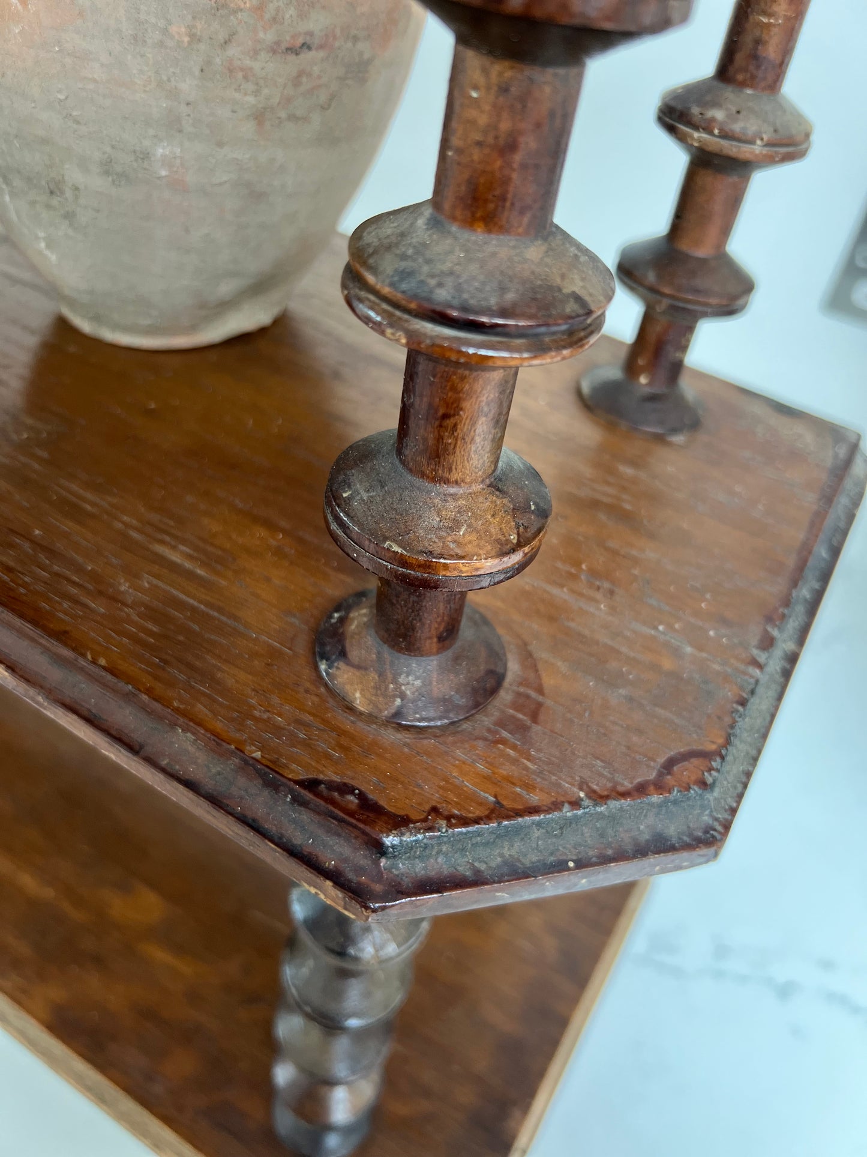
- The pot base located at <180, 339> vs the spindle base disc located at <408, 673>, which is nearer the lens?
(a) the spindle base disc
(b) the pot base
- a
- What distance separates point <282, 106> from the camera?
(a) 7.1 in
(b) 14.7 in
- b
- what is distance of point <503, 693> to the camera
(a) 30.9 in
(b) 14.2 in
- b
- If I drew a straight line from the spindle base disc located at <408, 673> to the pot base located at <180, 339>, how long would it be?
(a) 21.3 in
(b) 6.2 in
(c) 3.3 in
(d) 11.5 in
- b
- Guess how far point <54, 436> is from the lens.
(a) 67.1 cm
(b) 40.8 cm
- b
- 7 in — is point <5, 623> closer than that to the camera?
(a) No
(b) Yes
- a
